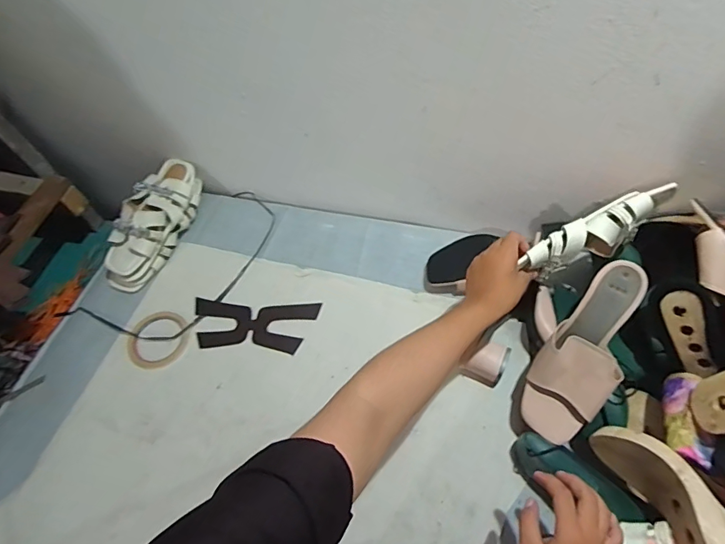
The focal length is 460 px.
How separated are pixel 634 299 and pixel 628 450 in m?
0.18

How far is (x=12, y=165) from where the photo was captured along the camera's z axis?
3.105ft

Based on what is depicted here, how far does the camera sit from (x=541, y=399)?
58.6 cm

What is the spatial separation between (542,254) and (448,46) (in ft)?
0.94

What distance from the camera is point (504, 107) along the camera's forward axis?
2.032ft

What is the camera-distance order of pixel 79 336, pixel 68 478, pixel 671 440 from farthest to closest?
1. pixel 79 336
2. pixel 68 478
3. pixel 671 440

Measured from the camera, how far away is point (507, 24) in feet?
1.70

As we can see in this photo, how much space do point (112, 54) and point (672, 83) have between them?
1036 millimetres

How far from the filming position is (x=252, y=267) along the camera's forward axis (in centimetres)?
84.6

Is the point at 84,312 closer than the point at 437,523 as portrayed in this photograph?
No

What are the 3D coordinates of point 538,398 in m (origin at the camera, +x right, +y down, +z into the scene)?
(0.231, 0.166, 0.589)

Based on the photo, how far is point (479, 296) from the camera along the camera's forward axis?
546mm

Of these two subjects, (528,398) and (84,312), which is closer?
(528,398)

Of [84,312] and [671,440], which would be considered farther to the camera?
[84,312]

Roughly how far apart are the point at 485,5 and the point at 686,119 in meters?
0.28

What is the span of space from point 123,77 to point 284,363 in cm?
73.9

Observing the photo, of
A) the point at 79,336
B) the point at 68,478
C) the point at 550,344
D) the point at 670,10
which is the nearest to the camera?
the point at 670,10

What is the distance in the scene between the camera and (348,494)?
351 millimetres

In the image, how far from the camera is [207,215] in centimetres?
91.4

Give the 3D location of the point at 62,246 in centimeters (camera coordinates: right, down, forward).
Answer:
(-65.8, -5.6, 110.0)

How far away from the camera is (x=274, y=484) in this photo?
317 millimetres

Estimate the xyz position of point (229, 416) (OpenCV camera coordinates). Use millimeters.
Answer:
(-191, 212, 702)

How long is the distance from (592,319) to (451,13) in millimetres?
407
